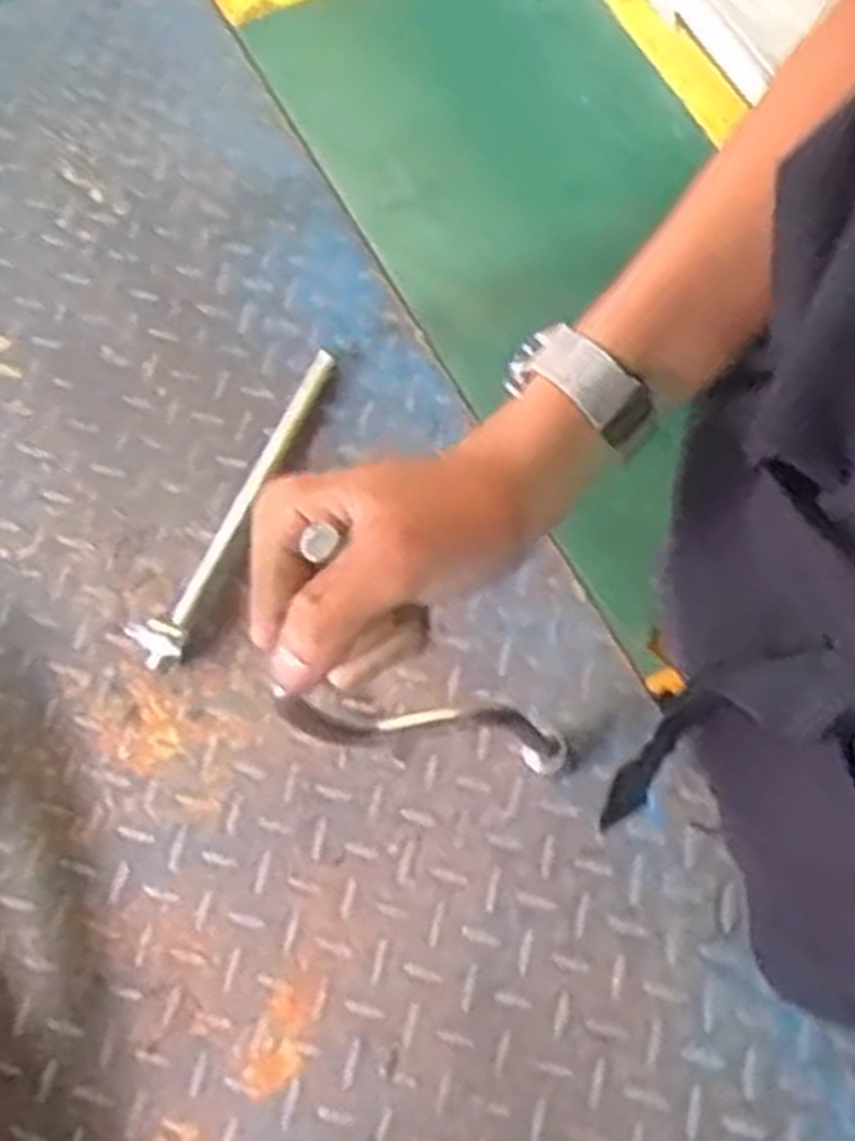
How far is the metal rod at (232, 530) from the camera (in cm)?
78.2
